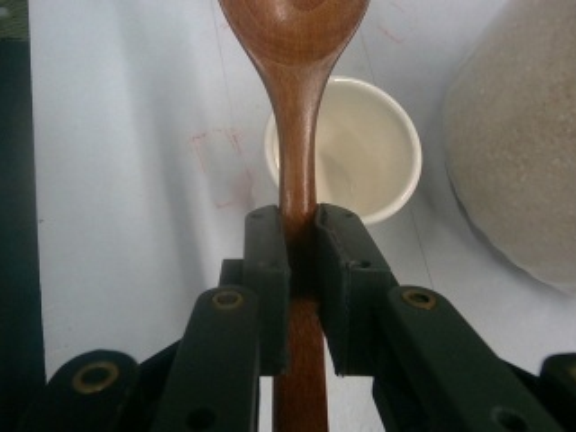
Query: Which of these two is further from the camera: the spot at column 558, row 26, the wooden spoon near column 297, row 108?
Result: spot at column 558, row 26
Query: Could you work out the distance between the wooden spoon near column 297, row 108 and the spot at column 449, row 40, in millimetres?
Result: 221
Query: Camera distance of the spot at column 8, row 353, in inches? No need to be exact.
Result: 9
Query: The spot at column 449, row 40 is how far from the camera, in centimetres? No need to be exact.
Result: 27
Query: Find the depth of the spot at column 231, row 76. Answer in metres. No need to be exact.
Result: 0.23
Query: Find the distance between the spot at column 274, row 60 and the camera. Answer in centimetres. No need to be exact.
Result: 9
